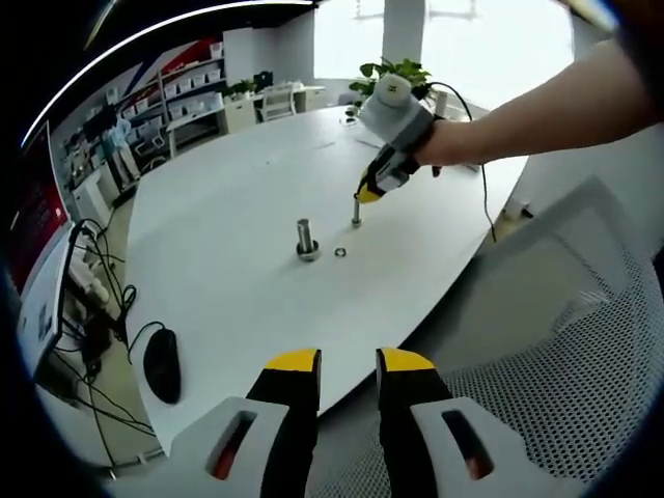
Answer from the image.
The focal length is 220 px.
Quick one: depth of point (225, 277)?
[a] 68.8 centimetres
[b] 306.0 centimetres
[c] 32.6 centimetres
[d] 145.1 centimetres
[c] 32.6 centimetres
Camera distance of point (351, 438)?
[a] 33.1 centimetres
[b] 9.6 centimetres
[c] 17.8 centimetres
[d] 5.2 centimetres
[c] 17.8 centimetres
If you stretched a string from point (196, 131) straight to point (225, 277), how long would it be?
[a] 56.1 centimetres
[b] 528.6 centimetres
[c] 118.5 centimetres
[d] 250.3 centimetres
[b] 528.6 centimetres
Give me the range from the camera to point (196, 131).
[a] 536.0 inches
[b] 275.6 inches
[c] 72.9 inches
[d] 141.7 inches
[d] 141.7 inches
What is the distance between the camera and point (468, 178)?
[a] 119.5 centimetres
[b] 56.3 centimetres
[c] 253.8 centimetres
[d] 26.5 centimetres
[b] 56.3 centimetres
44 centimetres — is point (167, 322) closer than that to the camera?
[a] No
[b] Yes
[b] Yes
